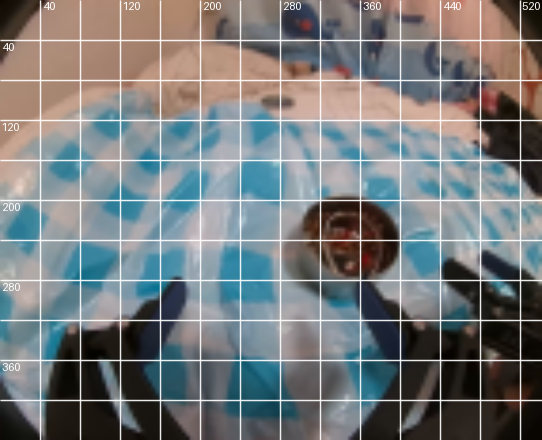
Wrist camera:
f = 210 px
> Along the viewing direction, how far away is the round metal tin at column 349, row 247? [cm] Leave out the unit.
19.8
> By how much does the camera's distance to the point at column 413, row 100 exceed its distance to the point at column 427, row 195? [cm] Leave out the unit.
39.7
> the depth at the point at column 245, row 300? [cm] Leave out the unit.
17.3
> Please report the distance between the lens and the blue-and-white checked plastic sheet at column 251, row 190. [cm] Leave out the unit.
22.2
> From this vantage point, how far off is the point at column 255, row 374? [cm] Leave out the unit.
12.7
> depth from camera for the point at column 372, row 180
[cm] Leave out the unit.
27.5
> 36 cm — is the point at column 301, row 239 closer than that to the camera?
Yes.
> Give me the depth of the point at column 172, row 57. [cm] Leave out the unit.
55.0
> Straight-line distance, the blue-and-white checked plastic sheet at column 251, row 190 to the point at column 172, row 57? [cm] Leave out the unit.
76.2
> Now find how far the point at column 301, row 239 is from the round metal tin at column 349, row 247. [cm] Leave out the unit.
5.7
